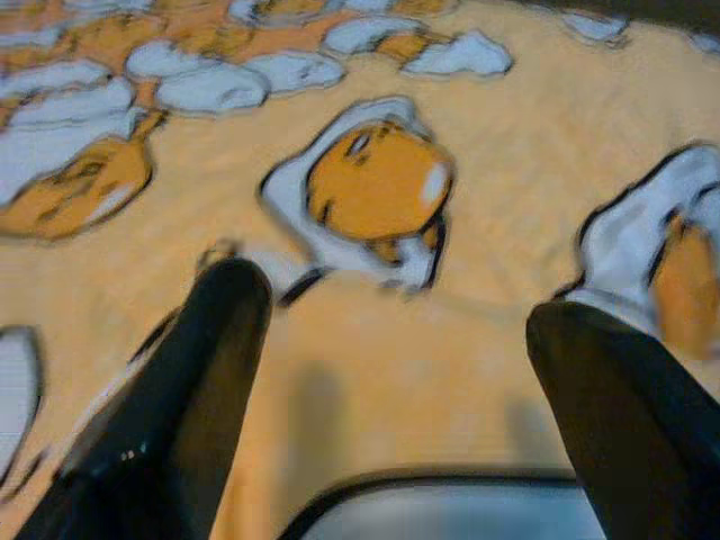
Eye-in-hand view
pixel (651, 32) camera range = 555 millimeters
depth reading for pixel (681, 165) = 382 millimeters
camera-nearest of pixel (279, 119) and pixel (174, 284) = pixel (174, 284)
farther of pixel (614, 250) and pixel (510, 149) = pixel (510, 149)
